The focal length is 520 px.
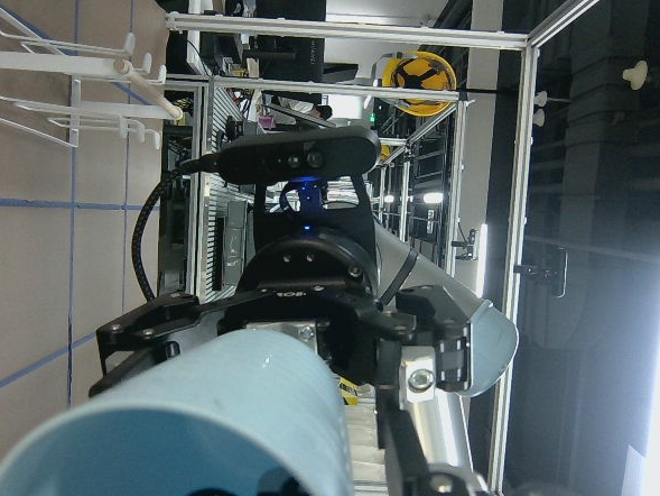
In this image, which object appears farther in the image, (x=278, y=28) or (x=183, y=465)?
(x=278, y=28)

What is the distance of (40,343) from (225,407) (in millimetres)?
794

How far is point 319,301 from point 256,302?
2.9 centimetres

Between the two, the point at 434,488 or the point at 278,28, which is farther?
the point at 278,28

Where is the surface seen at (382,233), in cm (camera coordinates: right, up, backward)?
(3.8, 1.0, -37.3)

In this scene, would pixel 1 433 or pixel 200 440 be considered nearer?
pixel 200 440

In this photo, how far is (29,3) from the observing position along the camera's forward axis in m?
0.69

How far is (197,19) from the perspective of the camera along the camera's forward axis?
115.1cm

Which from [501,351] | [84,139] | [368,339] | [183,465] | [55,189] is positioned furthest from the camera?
[84,139]

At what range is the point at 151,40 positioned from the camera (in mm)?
1151

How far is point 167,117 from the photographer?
861mm

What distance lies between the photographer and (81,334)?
91.0 centimetres

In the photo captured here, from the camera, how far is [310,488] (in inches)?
3.93

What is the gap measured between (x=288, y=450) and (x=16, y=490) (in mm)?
70

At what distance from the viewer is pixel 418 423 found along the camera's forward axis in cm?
46.1

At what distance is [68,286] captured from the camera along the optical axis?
854mm

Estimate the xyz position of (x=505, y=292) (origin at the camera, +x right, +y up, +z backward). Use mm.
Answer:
(450, -113, -1332)

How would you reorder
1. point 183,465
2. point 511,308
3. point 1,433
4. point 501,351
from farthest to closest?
point 511,308, point 1,433, point 501,351, point 183,465

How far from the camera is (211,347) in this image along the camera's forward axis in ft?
0.49

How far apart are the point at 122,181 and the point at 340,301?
0.96m

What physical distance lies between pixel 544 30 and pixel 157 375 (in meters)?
1.20

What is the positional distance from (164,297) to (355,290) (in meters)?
0.09

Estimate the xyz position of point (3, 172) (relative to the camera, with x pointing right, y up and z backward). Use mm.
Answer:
(-420, 98, -661)
